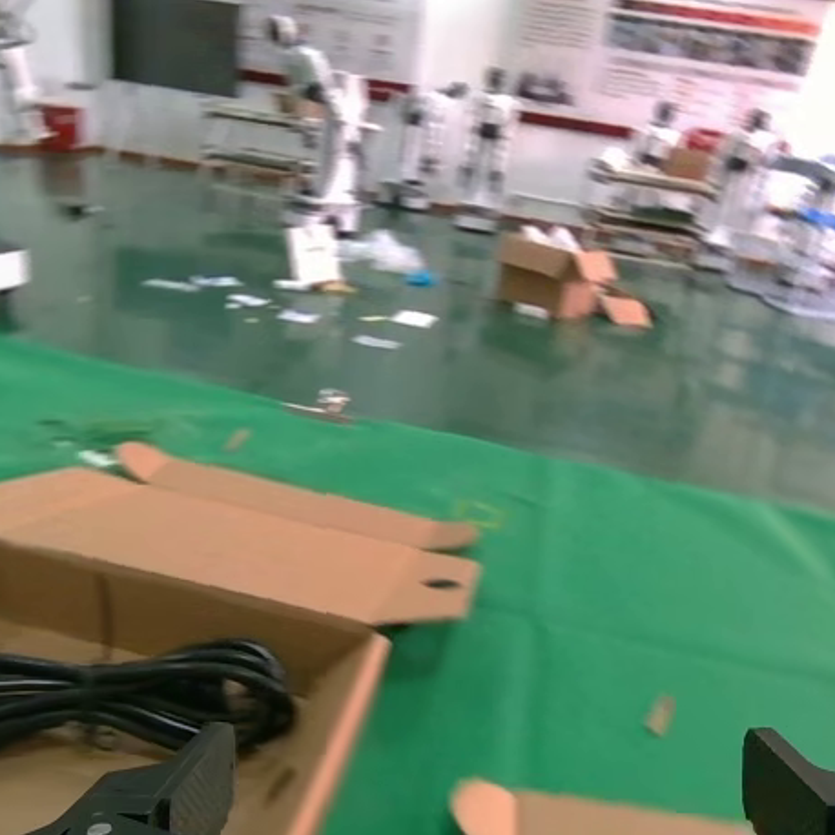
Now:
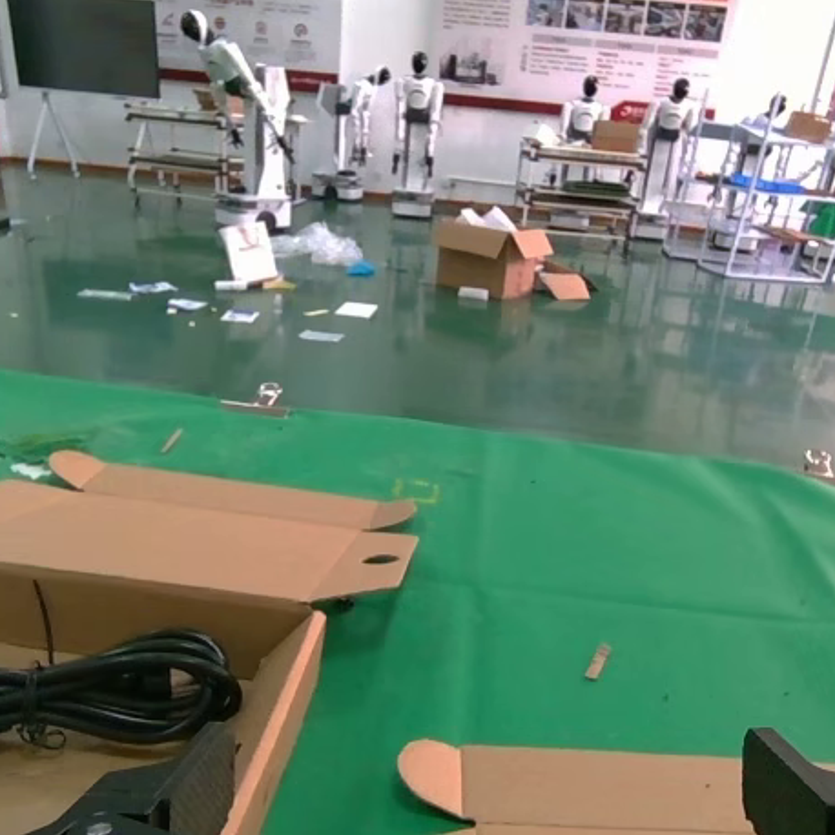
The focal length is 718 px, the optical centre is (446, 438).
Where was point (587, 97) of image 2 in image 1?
[661, 122]
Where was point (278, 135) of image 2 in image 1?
[349, 141]
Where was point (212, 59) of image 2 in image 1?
[292, 63]
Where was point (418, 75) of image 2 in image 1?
[493, 91]
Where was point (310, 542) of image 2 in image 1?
[370, 558]
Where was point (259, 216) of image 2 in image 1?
[326, 219]
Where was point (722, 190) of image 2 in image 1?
[793, 225]
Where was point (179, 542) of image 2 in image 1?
[240, 547]
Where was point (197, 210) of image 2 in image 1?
[266, 209]
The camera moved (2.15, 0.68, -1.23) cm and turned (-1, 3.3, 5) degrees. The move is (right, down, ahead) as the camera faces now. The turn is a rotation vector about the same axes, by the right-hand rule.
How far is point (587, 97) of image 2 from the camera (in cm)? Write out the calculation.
In image 1: (661, 122)
Lens distortion: small
With the camera's turn undone = (661, 122) rotated by (1, -3.3, -5) degrees = (590, 96)
Shift in x = 590 − 587 = 3 px, too small to triangulate
Depth ≈ 530.0 cm
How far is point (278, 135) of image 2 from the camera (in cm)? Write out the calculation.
In image 1: (349, 141)
Lens distortion: small
With the camera's turn undone = (349, 141) rotated by (1, -3.3, -5) degrees = (279, 135)
Shift in x = 279 − 278 = 1 px, too small to triangulate
Depth ≈ 494.8 cm
